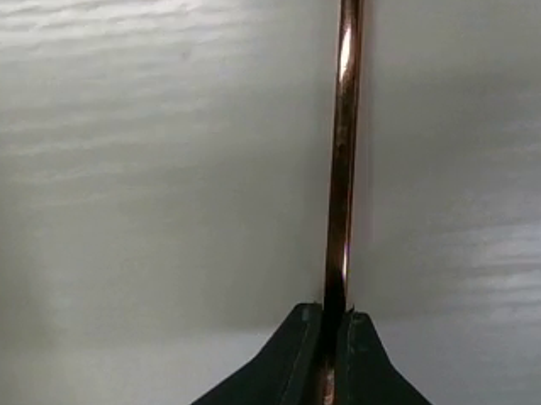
Locate the thin copper-brown stick with one point. -> <346, 88>
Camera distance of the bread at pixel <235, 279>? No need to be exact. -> I'd need a view that shows the bread, and this one doesn't.
Point <175, 346> to point <497, 322>, how far? No need to be exact. -> 77 millimetres
